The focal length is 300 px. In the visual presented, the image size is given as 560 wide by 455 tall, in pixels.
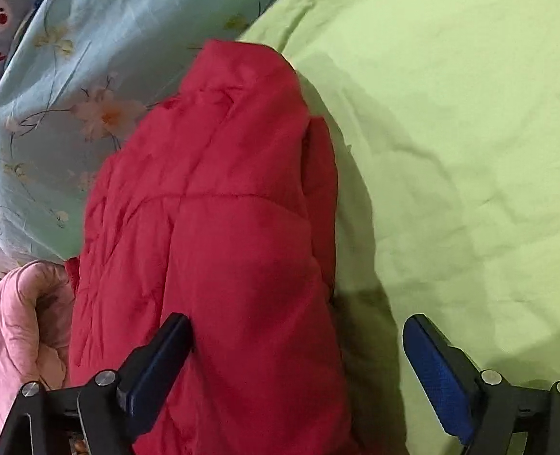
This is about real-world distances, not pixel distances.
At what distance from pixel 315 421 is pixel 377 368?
43mm

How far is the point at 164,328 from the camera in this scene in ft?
0.32

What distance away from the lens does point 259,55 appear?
0.17 meters

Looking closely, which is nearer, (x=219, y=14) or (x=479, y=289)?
(x=479, y=289)

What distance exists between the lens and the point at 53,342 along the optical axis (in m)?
0.59

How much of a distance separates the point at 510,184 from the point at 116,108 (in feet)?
1.31

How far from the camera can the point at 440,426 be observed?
3.31 inches

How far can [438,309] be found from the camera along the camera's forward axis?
103mm

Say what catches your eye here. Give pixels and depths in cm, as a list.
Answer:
- quilt (135, 10): 21.8 cm
- jacket (217, 251): 11.1 cm

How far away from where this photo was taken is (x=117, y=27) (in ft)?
0.75

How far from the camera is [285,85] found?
152mm

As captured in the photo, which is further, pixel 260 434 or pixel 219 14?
pixel 219 14

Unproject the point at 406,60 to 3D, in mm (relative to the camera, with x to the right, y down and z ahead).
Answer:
(73, -99, 143)

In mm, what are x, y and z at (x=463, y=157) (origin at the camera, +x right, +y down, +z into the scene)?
(79, -31, 109)

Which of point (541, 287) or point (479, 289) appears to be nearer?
point (541, 287)

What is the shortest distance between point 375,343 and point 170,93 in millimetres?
344

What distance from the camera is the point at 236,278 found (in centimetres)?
10.3

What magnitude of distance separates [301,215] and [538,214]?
3.84 inches
